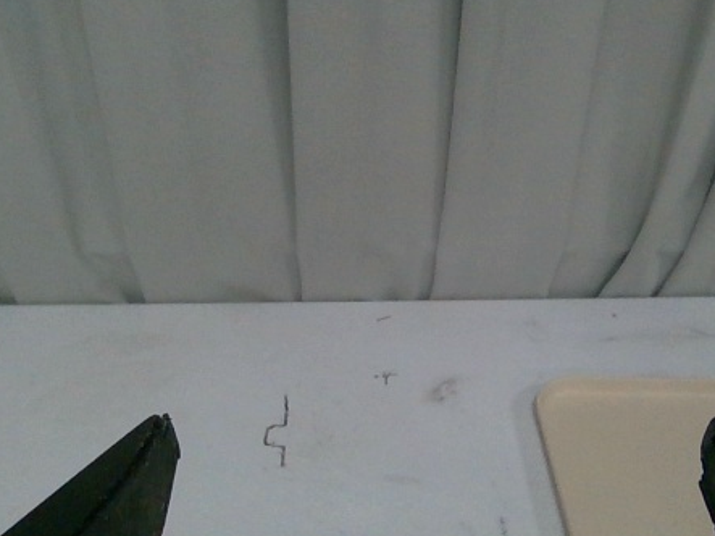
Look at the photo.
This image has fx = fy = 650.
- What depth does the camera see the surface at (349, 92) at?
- 47.3 cm or so.
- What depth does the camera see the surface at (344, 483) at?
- 41.9 cm or so.
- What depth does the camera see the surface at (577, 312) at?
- 59.8 cm or so.
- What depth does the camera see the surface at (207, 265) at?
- 57.2 cm or so.
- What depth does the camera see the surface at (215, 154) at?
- 50.3 cm or so.
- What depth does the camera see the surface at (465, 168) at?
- 51.1 cm or so.
